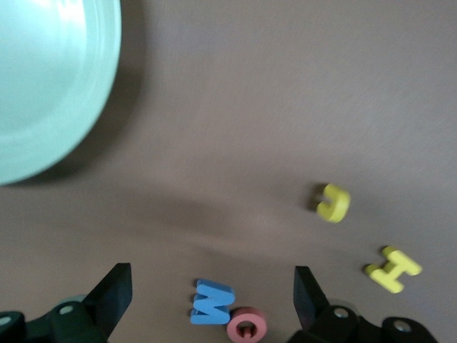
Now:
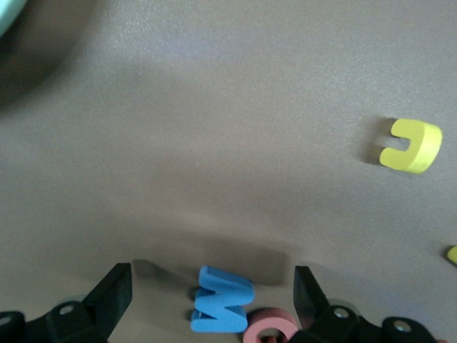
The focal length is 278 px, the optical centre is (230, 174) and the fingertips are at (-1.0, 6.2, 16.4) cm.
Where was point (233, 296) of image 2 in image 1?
[220, 299]
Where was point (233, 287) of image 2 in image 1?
[220, 293]
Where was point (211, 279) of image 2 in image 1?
[205, 287]
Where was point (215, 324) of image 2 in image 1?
[207, 318]
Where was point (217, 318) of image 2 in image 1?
[209, 314]
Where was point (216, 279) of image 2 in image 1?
[209, 288]
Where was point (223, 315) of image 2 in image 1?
[213, 312]
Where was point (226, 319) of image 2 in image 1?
[215, 315]
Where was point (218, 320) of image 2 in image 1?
[209, 316]
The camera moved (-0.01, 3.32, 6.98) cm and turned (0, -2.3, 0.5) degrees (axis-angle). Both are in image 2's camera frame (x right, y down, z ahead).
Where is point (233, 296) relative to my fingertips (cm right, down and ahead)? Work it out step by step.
Same point in image 1: (220, 299)
Lens distortion: small
Without the rotation = (220, 299) rotated by (0, 2.3, -0.5) degrees = (232, 299)
Parallax in y = 299 - 296 = 3 px, too small to triangulate
Depth ≈ 15.0 cm
Right of the camera = (x - centre x) × depth / focal length = (233 - 230) × 15.0 / 278 = 0.2 cm
Down from the camera = (y - centre y) × depth / focal length = (296 - 174) × 15.0 / 278 = 6.6 cm
From the fingertips = (right, down, depth) - fingertips = (0.2, 6.6, 15.0) - (-1.0, 6.2, 16.4) = (1.2, 0.4, -1.4) cm
Between the fingers? yes
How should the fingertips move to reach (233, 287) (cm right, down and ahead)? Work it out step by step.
Same point in image 1: (220, 293)
Lens distortion: small
Without the rotation = (220, 293) rotated by (0, 2.3, -0.5) degrees = (232, 293)
Parallax in y = 293 - 287 = 6 px, too small to triangulate
Depth ≈ 14.9 cm
Right of the camera = (x - centre x) × depth / focal length = (233 - 230) × 14.9 / 278 = 0.2 cm
Down from the camera = (y - centre y) × depth / focal length = (287 - 174) × 14.9 / 278 = 6.1 cm
From the fingertips = (right, down, depth) - fingertips = (0.2, 6.1, 14.9) - (-1.0, 6.2, 16.4) = (1.2, -0.1, -1.5) cm
Between the fingers? yes
